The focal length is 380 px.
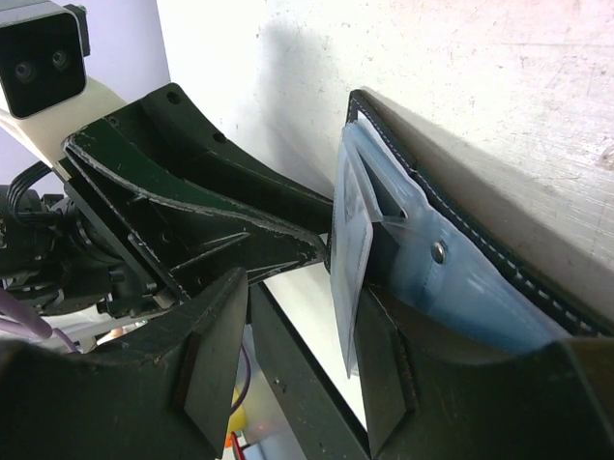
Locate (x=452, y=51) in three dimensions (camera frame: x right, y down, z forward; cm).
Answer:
(4.2, -5.2, 11.0)

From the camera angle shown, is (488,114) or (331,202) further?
(331,202)

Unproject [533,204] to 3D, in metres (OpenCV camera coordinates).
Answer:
(0.059, -0.007, 0.098)

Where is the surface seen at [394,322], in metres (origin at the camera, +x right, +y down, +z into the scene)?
(0.021, 0.022, 0.091)

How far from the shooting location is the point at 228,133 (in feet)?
1.167

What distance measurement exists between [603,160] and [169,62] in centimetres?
60.2

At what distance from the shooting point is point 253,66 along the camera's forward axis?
257mm

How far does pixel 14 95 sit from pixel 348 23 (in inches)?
5.89

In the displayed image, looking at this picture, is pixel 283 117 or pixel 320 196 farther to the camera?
pixel 283 117

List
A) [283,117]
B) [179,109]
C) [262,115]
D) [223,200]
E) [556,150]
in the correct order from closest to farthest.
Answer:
[556,150] < [223,200] < [179,109] < [283,117] < [262,115]

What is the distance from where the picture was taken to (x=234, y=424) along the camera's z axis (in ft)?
2.327

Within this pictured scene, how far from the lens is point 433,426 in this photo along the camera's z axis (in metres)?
0.062

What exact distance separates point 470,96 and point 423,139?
23 mm

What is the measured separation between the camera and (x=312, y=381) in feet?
0.991

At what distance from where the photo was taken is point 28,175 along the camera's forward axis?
0.709 feet

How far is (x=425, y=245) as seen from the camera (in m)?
0.121

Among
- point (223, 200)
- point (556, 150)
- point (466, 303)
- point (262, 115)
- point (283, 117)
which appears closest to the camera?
point (556, 150)

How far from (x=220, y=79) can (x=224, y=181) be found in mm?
180

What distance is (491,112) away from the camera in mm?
103

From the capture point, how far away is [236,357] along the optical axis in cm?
12.5

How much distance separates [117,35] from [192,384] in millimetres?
671

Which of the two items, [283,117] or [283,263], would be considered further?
[283,117]

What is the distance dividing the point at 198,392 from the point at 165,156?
14.7 cm
